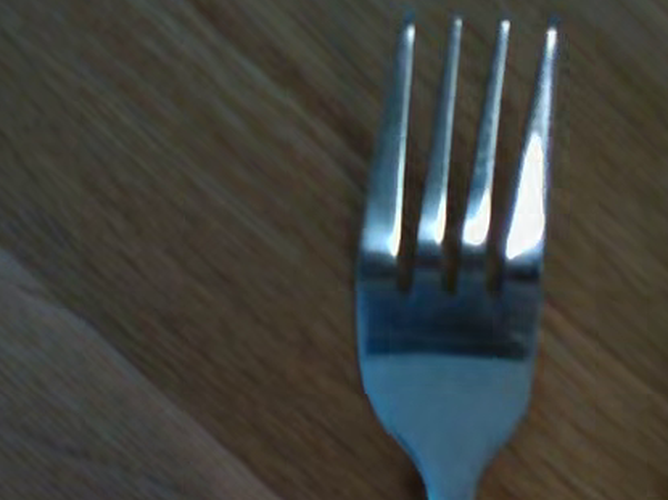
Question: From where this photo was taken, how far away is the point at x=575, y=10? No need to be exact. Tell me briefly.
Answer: Approximately 0.16 m.

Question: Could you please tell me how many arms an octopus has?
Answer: Eight arms

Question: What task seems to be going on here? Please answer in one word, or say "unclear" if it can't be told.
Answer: Unclear

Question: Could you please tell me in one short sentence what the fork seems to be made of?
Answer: The fork seems to be made of shiny metal.

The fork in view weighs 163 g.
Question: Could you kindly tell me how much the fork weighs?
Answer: 163 g

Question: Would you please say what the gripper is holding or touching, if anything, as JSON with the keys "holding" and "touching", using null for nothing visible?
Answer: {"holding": null, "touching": null}

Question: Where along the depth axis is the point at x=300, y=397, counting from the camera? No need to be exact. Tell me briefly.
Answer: Roughly 0.15 m.

